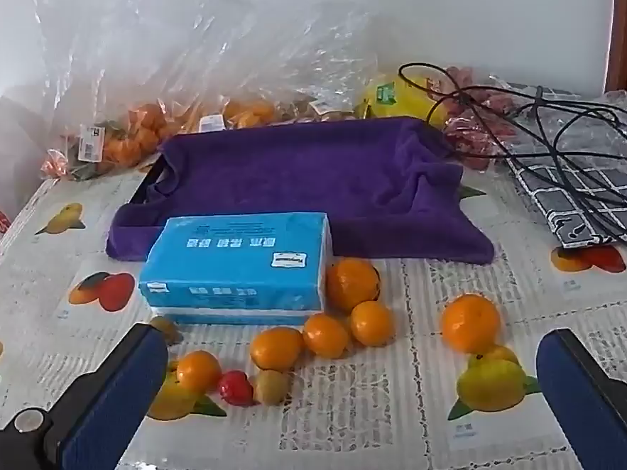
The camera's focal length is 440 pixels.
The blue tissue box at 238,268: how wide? around 9.4 centimetres
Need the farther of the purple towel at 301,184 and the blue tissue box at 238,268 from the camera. the purple towel
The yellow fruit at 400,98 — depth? around 58.3 centimetres
